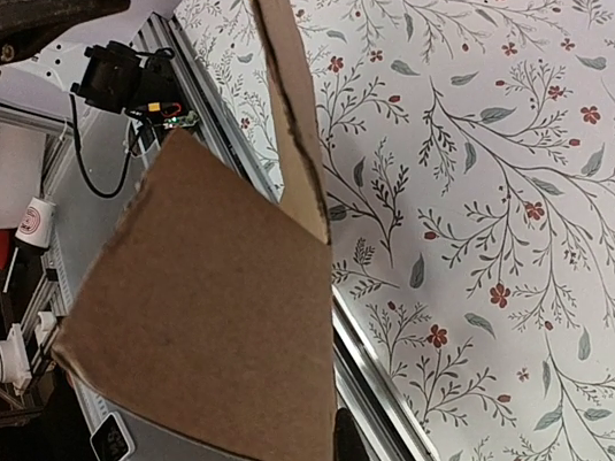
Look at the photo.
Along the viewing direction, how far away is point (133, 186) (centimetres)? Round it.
The depth is 56cm.
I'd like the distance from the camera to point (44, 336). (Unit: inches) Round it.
That's 29in.
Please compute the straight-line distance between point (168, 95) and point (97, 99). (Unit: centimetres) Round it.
About 11cm apart.
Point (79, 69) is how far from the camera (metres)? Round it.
It's about 0.39m away.
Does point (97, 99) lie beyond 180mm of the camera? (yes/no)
yes
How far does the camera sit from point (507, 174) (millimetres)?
I'd say 291mm.
